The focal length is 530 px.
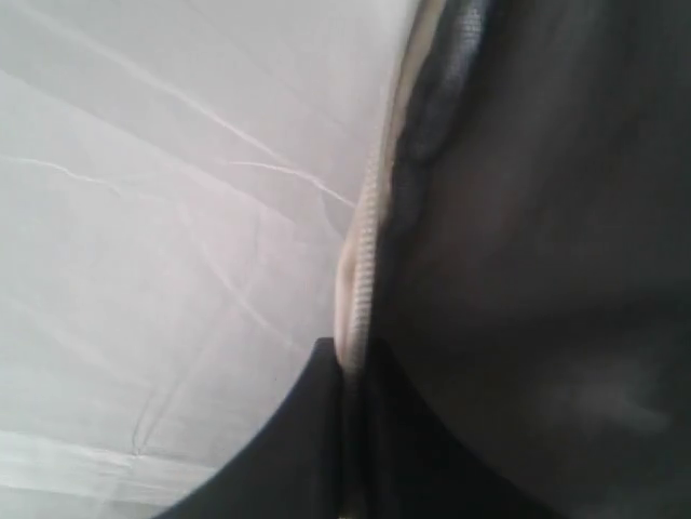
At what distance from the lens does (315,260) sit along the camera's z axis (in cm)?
51.7

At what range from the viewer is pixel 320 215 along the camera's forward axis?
50.2 centimetres

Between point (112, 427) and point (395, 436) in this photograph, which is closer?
point (395, 436)

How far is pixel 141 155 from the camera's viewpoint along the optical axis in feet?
1.404

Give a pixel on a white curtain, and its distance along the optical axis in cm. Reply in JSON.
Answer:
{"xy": [163, 217], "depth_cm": 45.2}

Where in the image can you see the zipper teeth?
(361,270)

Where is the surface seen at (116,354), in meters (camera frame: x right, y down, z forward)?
(-0.205, 0.106, 0.481)

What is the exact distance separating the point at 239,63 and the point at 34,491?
439 mm

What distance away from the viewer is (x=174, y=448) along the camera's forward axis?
0.540 metres

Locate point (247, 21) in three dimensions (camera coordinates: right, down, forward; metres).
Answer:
(-0.074, -0.165, 0.412)

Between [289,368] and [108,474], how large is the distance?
201 millimetres

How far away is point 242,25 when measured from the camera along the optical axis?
0.412 meters

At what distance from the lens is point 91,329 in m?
0.466

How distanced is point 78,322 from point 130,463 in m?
0.165

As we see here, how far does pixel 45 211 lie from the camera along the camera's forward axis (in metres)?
0.421

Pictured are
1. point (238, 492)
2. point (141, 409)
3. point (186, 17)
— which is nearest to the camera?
point (238, 492)

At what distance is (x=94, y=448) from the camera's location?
50.9 centimetres

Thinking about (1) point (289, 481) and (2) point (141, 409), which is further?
(2) point (141, 409)

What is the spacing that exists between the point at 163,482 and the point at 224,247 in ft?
0.872
